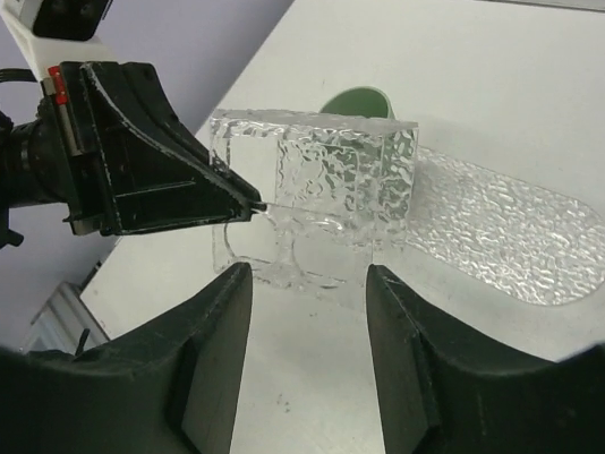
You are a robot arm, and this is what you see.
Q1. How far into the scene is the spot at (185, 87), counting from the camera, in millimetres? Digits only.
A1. 822

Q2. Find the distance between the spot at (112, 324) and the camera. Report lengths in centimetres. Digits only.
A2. 70.6

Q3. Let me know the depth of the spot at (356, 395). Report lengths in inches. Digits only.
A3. 18.3

